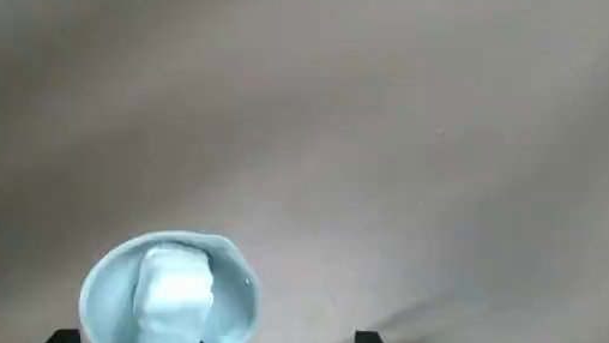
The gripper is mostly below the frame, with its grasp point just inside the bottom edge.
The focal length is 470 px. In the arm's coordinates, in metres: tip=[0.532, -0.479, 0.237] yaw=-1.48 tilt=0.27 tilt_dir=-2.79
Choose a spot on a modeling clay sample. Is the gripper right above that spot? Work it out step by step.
Modeling clay sample: pixel (173, 304)
Where the gripper would land: (219, 246)
Gap right in the picture ≈ -0.020 m
Gap up in the picture ≈ -0.012 m
Picture right, in the arm's axes = (cos(yaw), sin(yaw)) = (cos(-1.48), sin(-1.48)) = (0.091, -0.996)
Picture up, in the arm's axes = (-sin(yaw), cos(yaw)) = (0.996, 0.091)
Move = gap right * picture right + gap up * picture up = -0.020 * (0.091, -0.996) + (-0.012) * (0.996, 0.091) = (-0.014, 0.019) m
Target = tip + move = (0.532, -0.479) + (-0.014, 0.019) = (0.518, -0.460) m
Distance to move = sqrt((-0.014)^2 + 0.019^2) = 0.024 m
Lined up (within 0.02 m)? 0.024 >= 0.02, so no
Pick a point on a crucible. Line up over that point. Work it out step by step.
Crucible: pixel (106, 308)
Where the gripper would land: (219, 246)
Gap right in the picture ≈ -0.050 m
Gap up in the picture ≈ -0.020 m
Picture right, in the arm's axes = (cos(yaw), sin(yaw)) = (cos(-1.48), sin(-1.48)) = (0.091, -0.996)
Picture up, in the arm's axes = (-sin(yaw), cos(yaw)) = (0.996, 0.091)
Move = gap right * picture right + gap up * picture up = -0.050 * (0.091, -0.996) + (-0.020) * (0.996, 0.091) = (-0.024, 0.048) m
Target = tip + move = (0.532, -0.479) + (-0.024, 0.048) = (0.508, -0.431) m
Distance to move = sqrt((-0.024)^2 + 0.048^2) = 0.054 m
Lined up before the move (within 0.02 m)? 0.054 >= 0.02, so no
